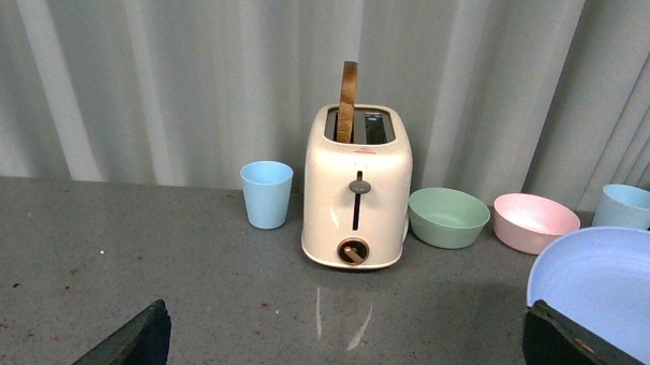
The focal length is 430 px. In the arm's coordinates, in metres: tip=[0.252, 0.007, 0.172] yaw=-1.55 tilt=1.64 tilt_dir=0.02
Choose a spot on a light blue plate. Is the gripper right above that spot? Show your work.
Light blue plate: at (602, 286)
Where the gripper would land: below the picture
Gap right in the picture ≈ 0.262 m
Gap up in the picture ≈ 0.235 m
Picture right, in the arm's axes = (cos(yaw), sin(yaw)) = (cos(-1.55), sin(-1.55)) = (0.021, -1.000)
Picture up, in the arm's axes = (-sin(yaw), cos(yaw)) = (1.000, 0.021)
Move = gap right × picture right + gap up × picture up = 0.262 × (0.021, -1.000) + 0.235 × (1.000, 0.021) = (0.241, -0.257) m
New position = tip + move = (0.252, 0.007) + (0.241, -0.257) = (0.493, -0.250) m
Distance to move = √(0.241² + (-0.257)²) = 0.352 m
Lined up (within 0.02 m)? 0.352 ≥ 0.02, so no
